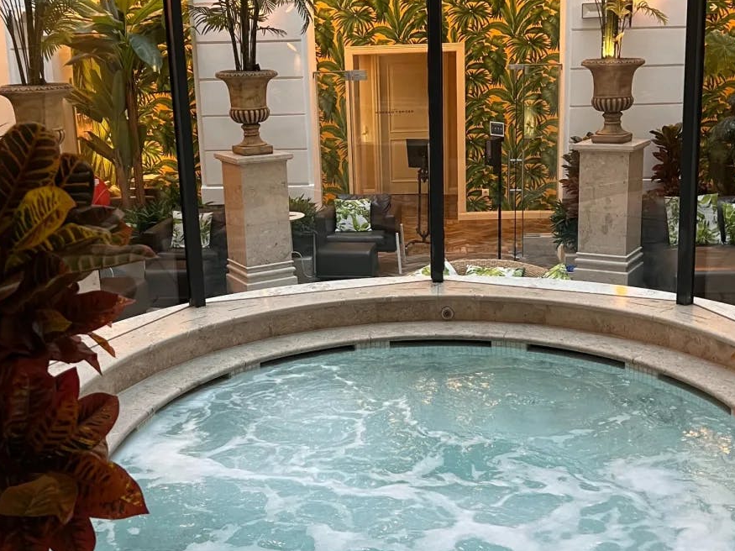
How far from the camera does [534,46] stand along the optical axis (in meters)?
6.26

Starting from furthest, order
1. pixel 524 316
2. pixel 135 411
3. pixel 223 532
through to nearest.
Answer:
pixel 524 316
pixel 135 411
pixel 223 532

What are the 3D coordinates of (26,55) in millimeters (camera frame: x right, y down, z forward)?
(-2076, -1338, 5537)

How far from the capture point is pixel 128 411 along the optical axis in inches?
190

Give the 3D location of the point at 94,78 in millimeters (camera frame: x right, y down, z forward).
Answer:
(-1706, -1232, 5684)

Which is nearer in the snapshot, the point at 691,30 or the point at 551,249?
the point at 691,30

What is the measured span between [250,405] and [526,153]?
2701mm

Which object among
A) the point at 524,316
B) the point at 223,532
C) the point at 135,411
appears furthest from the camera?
the point at 524,316

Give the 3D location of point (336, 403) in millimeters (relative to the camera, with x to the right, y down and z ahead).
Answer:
(-174, 717, 5117)

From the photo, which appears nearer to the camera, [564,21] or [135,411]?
[135,411]

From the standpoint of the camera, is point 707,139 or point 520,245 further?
point 520,245

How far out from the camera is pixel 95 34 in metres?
5.64

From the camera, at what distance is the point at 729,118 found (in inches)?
216

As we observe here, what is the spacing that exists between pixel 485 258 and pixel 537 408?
1942 mm

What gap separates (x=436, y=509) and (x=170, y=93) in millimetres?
3297

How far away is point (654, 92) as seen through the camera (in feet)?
19.9

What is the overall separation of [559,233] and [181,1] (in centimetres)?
304

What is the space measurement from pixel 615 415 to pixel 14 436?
3821 mm

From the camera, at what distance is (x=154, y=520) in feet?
13.0

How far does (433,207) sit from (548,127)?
3.26 feet

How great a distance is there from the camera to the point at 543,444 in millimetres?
4520

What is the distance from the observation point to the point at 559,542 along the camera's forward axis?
366cm

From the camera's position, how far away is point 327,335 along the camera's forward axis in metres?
5.97
